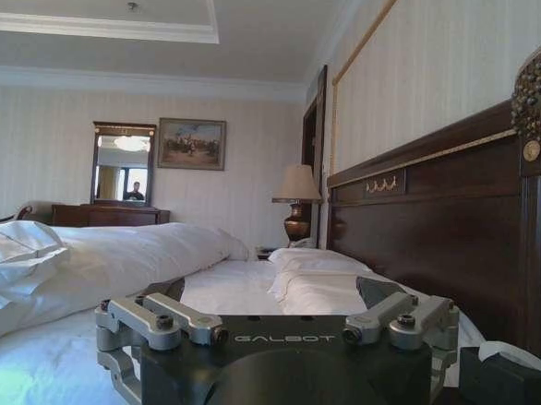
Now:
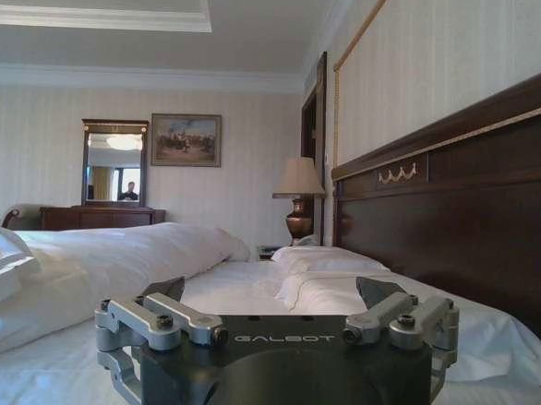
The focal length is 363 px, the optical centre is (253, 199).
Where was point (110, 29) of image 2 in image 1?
[123, 39]
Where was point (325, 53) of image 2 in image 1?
[326, 66]
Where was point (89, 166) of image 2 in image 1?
[98, 166]
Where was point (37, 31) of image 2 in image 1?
[54, 39]
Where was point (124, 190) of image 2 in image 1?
[129, 190]
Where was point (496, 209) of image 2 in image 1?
[455, 219]
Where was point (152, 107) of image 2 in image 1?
[160, 112]
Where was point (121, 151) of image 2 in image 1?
[128, 152]
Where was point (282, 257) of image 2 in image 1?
[278, 258]
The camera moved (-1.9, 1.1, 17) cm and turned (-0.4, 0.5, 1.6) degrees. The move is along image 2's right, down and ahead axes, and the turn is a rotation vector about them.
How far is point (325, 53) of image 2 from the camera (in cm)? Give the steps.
In image 1: (326, 66)
Lens distortion: small
Without the rotation = (326, 66) rotated by (0.4, -0.5, -1.6) degrees = (319, 61)
Disparity in y = 61 − 53 = 8 px, too small to triangulate
Estimated depth ≈ 303.1 cm
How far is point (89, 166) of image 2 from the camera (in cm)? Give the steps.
In image 1: (98, 166)
Lens distortion: small
Without the rotation = (98, 166) rotated by (0.4, -0.5, -1.6) degrees = (93, 168)
Disparity in x = 93 − 89 = 4 px, too small to triangulate
Estimated depth ≈ 404.6 cm
